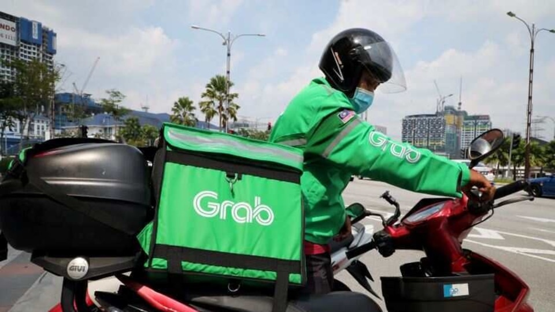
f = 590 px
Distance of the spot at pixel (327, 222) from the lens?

Close to 2.16m.

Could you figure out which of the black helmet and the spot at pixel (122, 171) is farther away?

The black helmet is deeper.

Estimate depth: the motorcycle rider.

Depth: 2.00m.

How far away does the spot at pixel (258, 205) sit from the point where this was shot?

Depth: 1.82m.

